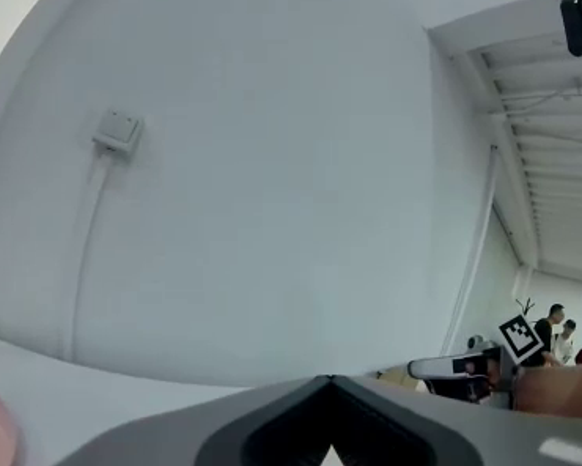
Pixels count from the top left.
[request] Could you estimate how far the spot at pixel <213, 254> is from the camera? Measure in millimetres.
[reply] 585 mm
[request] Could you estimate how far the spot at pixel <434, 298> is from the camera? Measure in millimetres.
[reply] 1174 mm
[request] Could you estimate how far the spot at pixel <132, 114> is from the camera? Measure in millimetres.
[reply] 471 mm
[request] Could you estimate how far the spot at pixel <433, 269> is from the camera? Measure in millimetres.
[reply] 1115 mm
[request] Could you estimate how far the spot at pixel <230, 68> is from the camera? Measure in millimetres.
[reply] 555 mm
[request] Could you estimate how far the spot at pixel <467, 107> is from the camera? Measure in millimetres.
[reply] 1177 mm
